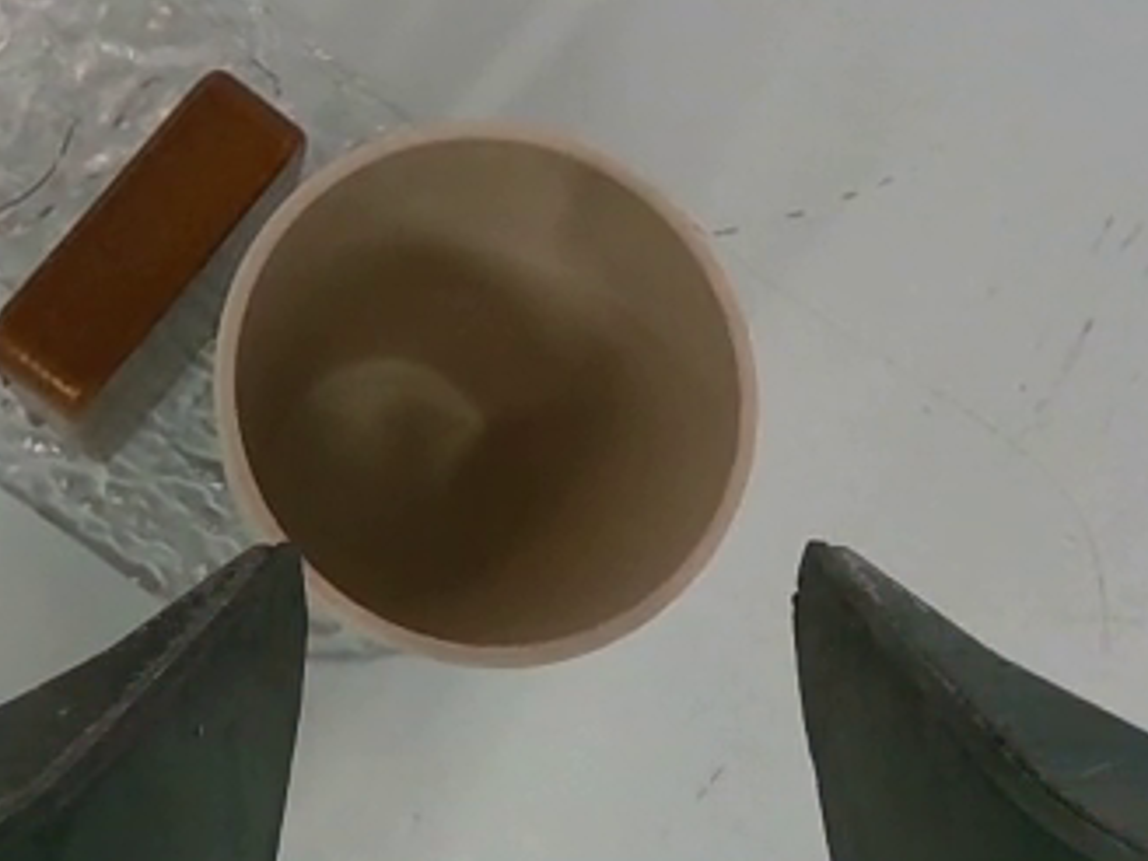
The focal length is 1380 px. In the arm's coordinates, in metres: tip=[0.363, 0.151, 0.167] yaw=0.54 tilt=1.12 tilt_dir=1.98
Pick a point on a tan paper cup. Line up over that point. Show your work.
Tan paper cup: pixel (484, 355)
Going straight down, the gripper lands at: (458, 610)
Gap right in the image ≈ 0.016 m
Gap up in the image ≈ 0.056 m
Image right, in the arm's axes = (cos(yaw), sin(yaw)) = (cos(0.54), sin(0.54)) = (0.858, 0.514)
Image up, in the arm's axes = (-sin(yaw), cos(yaw)) = (-0.514, 0.858)
Move = gap right × image right + gap up × image up = 0.016 × (0.858, 0.514) + 0.056 × (-0.514, 0.858) = (-0.015, 0.056) m
New position = tip + move = (0.363, 0.151) + (-0.015, 0.056) = (0.348, 0.207) m
Length of the move = √((-0.015)² + 0.056²) = 0.058 m
Already lined up (within 0.02 m)? 0.058 ≥ 0.02, so no
